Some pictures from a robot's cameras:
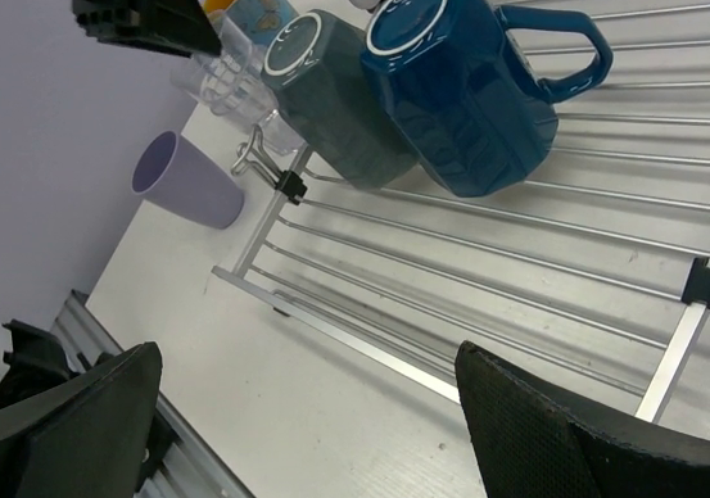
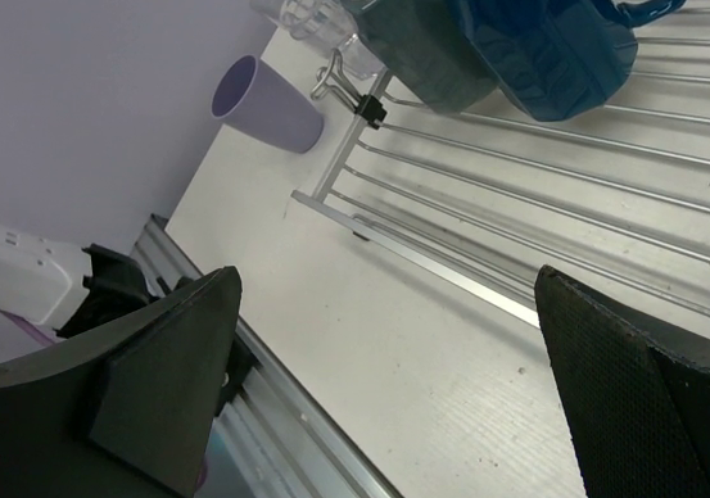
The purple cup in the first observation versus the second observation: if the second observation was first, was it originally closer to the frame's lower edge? No
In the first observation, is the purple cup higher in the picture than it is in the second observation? No
